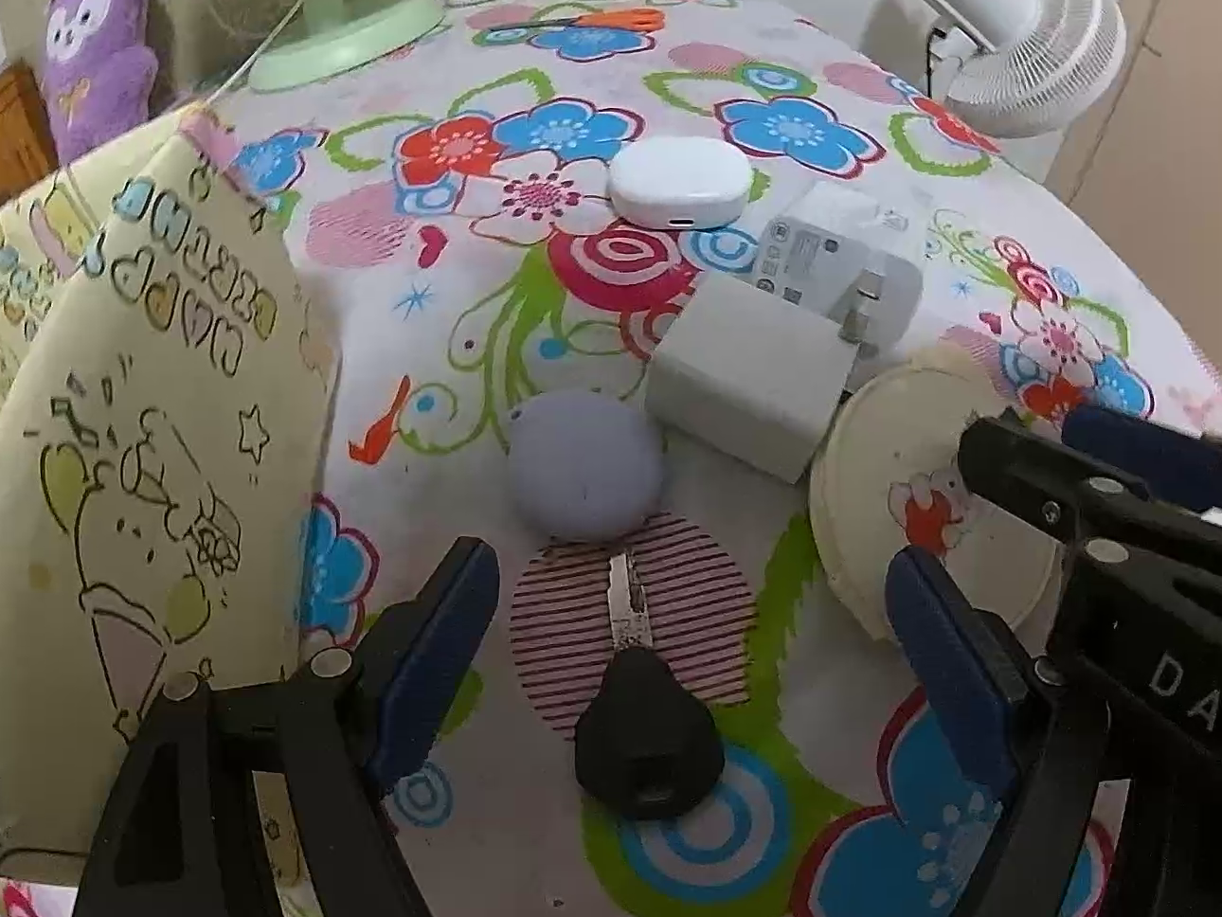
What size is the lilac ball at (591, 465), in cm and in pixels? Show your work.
Physical span ≈ 3.9 cm
Opposite edges: (507, 461), (663, 470)
Span in the image = √((663 - 507)² + (470 - 461)²) = 156 px
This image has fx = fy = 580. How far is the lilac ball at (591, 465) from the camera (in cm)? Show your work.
Depth = focal length · physical span / span in the image = 580 · 3.9 / 156 = 14.5 cm
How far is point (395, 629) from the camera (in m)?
0.08
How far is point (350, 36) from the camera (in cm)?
31.3
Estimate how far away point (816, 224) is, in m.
0.15
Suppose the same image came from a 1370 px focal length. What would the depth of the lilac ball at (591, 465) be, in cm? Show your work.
Depth = focal length · physical span / span in the image = 1370 · 3.9 / 156 = 34.2 cm
